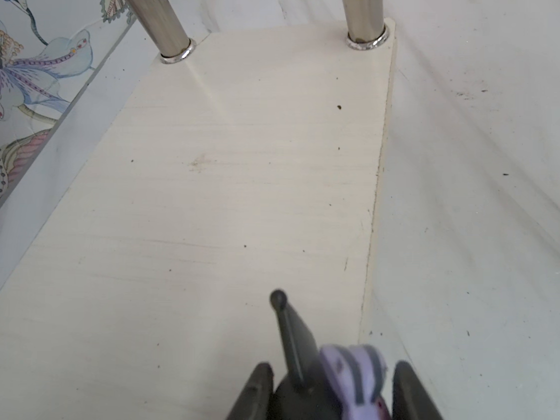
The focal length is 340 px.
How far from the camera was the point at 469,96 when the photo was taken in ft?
0.827

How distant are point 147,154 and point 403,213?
0.174m

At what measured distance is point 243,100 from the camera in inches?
9.12

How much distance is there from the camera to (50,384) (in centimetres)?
17.2

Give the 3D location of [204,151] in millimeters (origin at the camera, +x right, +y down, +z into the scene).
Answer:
(-45, -34, 218)

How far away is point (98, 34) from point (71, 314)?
0.464 meters

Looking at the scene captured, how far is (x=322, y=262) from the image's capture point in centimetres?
15.5

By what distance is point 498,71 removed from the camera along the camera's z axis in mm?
255

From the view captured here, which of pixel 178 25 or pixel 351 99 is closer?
pixel 351 99

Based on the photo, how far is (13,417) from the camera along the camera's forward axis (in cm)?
16.9

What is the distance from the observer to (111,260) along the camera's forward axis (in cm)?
19.7

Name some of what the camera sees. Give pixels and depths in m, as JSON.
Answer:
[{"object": "figurine", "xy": [358, 399], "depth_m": 0.072}]

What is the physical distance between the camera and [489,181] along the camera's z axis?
21.2cm

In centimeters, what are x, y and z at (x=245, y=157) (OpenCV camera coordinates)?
(-1.9, -3.0, 20.4)

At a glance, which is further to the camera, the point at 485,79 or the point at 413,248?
the point at 485,79

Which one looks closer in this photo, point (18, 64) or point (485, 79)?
point (485, 79)

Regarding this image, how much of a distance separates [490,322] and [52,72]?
1.782 ft

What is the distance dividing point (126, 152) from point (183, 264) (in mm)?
101
